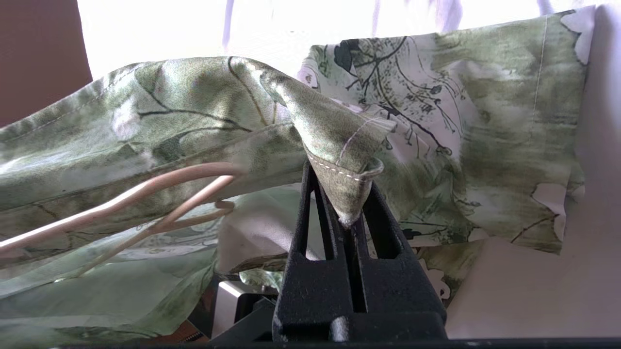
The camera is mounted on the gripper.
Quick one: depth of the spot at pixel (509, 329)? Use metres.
Depth: 0.26 m.
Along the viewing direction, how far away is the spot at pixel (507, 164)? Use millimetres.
The camera is 212 mm from the spot at pixel (507, 164).
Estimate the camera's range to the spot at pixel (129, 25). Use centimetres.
The depth is 48 cm.
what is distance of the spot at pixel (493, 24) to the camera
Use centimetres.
The depth is 21 cm.
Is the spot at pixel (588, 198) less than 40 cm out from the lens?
Yes
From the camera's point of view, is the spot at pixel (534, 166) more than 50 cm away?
No
